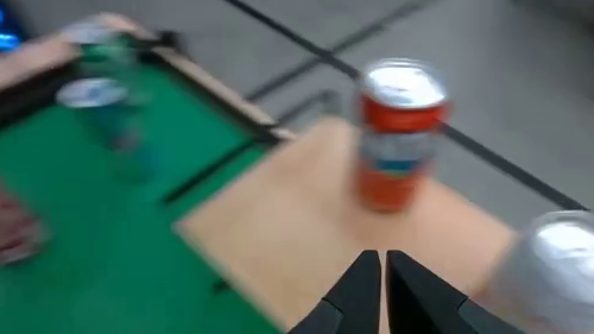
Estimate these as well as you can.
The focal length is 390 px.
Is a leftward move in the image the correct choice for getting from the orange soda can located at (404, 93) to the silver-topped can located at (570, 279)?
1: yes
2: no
2
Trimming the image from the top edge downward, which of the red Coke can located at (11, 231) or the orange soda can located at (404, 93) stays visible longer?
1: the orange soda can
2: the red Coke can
2
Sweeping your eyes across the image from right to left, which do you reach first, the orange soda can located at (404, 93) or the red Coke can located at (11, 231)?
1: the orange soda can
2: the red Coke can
1
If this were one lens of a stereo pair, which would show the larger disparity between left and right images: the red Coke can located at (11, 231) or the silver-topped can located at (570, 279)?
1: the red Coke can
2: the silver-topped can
2
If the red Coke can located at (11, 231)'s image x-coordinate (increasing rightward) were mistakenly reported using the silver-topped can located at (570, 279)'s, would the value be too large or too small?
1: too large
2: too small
1
